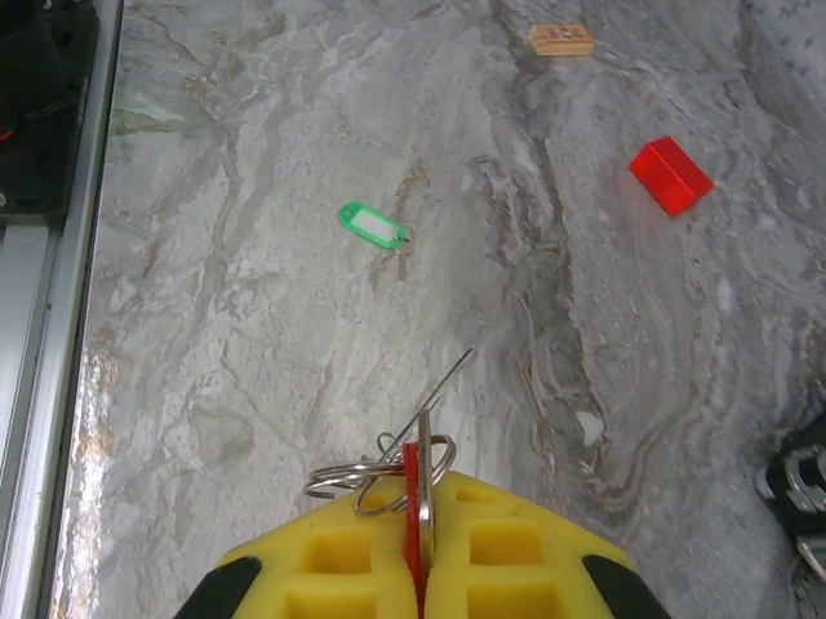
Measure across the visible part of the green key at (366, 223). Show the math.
True size ≈ 5.2 cm
Edges: (339, 209), (406, 243)
Size in pixels = sqrt((406 - 339)^2 + (243 - 209)^2) = 75 px
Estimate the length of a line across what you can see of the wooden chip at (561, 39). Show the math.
True size ≈ 6.7 cm
Edges: (527, 39), (593, 39)
Size in pixels = 593 - 527 = 66 px
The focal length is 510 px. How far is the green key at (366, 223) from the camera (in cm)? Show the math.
Depth = focal length * true size / size in pixels = 510 * 5.2 / 75 = 35.4 cm
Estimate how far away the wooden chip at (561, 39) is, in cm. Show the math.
Depth = focal length * true size / size in pixels = 510 * 6.7 / 66 = 51.8 cm
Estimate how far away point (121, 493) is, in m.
0.246
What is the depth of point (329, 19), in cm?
44.5
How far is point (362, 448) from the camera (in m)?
0.282
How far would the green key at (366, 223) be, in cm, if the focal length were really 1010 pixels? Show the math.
Depth = focal length * true size / size in pixels = 1010 * 5.2 / 75 = 70.0 cm
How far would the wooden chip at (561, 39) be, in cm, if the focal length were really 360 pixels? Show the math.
Depth = focal length * true size / size in pixels = 360 * 6.7 / 66 = 36.5 cm
